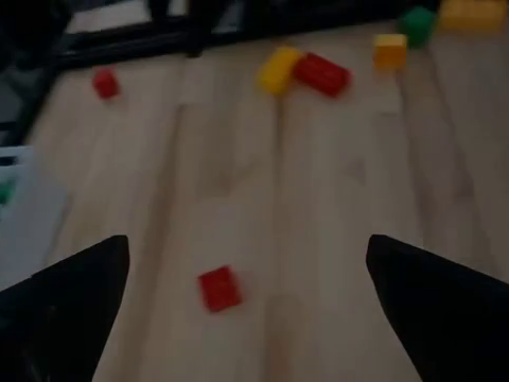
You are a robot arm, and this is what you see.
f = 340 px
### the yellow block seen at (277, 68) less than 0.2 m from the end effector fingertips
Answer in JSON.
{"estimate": false}

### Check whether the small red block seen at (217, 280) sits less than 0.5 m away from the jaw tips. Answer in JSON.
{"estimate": true}

